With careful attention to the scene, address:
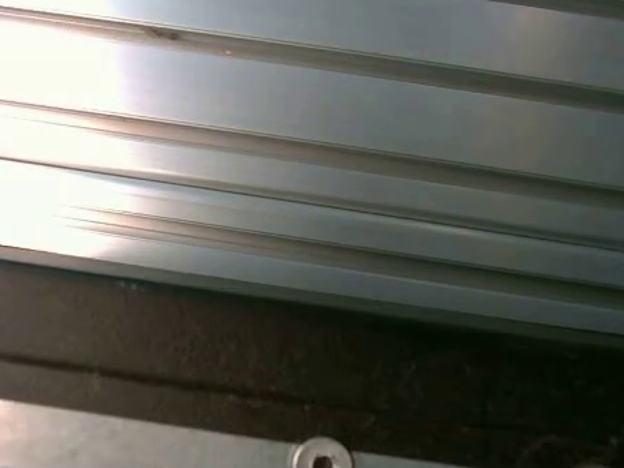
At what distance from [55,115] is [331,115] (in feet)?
0.386

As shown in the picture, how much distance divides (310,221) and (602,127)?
129 mm

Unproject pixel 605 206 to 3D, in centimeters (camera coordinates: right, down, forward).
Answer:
(12.3, -1.1, 22.9)

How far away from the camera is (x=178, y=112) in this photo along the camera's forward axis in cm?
22.8

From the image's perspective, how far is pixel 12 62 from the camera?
227mm

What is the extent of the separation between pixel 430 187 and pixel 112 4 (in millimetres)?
155

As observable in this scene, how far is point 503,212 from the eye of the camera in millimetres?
229

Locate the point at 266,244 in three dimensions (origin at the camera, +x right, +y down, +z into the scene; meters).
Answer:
(-0.019, 0.005, 0.230)

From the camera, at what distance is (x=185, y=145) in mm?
229

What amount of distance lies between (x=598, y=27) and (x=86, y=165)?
0.735 ft

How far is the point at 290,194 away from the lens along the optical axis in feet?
0.750

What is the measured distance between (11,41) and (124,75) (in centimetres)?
5.1

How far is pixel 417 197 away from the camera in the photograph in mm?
229

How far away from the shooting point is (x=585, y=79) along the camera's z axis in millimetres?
229

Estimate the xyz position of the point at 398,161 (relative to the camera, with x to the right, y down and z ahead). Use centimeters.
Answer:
(3.6, -3.0, 22.9)

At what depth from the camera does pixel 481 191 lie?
22.9cm

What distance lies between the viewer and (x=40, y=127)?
22.9cm

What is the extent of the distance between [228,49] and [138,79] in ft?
0.132
